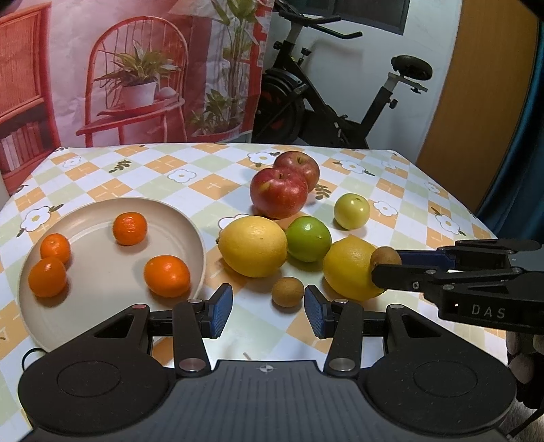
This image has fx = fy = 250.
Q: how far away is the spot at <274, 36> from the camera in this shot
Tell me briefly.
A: About 111.8 cm from the camera.
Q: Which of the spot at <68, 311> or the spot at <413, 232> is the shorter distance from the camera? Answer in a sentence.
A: The spot at <68, 311> is closest.
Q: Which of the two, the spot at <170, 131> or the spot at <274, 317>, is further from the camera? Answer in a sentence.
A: It would be the spot at <170, 131>.
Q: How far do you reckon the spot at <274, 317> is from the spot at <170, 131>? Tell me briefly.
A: Just about 92.6 cm.
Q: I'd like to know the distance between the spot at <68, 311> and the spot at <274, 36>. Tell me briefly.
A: 150.9 cm
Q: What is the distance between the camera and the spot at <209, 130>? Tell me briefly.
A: About 109.4 cm.
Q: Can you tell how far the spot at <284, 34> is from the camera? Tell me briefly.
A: Maybe 109.4 cm.
